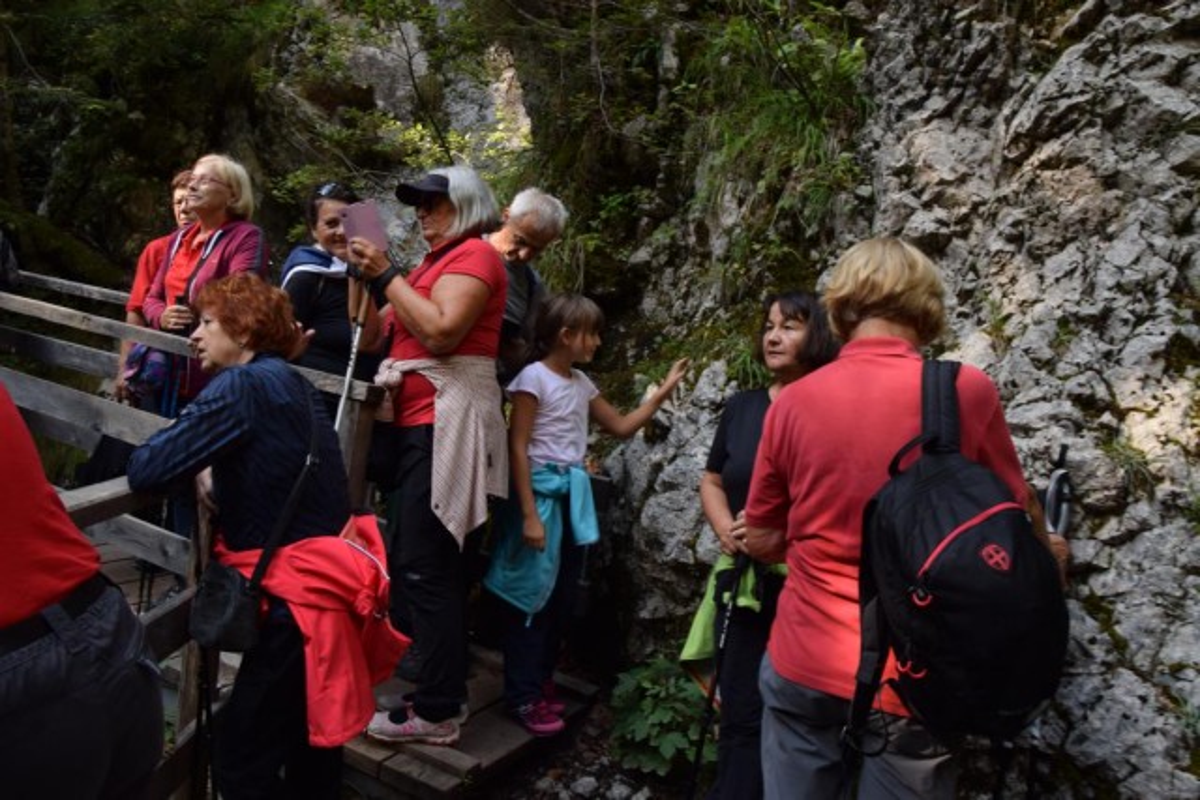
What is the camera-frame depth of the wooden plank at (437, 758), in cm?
386.5
